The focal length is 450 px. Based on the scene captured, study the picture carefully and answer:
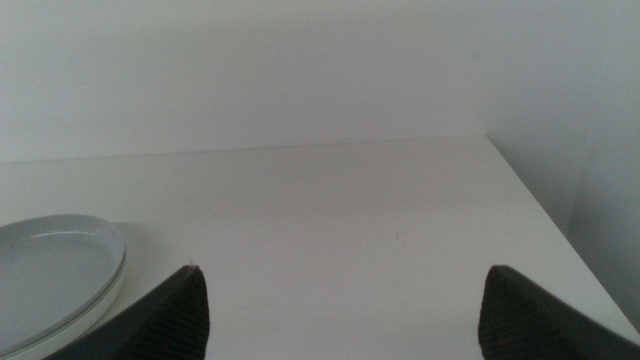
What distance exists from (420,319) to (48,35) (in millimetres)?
559

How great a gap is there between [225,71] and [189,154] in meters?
0.13

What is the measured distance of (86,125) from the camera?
63.4 cm

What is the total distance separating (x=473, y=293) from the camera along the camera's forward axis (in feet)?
1.19

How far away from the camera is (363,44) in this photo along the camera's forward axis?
0.58 m

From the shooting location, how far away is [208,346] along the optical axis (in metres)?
0.33

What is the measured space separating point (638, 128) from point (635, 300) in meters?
0.21

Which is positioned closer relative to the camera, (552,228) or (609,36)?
(552,228)

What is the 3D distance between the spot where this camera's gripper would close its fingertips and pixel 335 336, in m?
0.23

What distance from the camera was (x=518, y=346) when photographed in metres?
0.10

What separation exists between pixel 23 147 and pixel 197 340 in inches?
26.40

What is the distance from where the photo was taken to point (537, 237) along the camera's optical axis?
422mm

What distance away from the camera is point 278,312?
355 millimetres

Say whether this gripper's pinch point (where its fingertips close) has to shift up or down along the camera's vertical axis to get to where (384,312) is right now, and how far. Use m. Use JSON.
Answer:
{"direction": "down", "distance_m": 0.068}

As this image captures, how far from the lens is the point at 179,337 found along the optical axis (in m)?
0.10

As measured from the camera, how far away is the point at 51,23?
56.8cm

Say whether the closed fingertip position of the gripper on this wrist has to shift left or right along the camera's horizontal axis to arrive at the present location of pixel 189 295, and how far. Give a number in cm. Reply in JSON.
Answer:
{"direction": "left", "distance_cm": 3.6}

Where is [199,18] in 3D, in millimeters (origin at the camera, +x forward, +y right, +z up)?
(566, -142, 204)

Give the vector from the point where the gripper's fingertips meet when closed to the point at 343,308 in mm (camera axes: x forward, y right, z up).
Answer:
(236, 16, -67)

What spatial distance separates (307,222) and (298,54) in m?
0.24

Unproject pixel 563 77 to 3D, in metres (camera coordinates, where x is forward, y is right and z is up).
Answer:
(0.601, 0.331, 0.139)

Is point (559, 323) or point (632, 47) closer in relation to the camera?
point (559, 323)

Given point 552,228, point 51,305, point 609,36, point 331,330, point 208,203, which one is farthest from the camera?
point 609,36

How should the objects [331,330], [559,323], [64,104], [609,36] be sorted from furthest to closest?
[64,104] → [609,36] → [331,330] → [559,323]

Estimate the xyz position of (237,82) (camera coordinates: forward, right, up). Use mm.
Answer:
(605, -101, 133)

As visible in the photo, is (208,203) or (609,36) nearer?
(208,203)

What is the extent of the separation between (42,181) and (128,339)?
0.61 metres
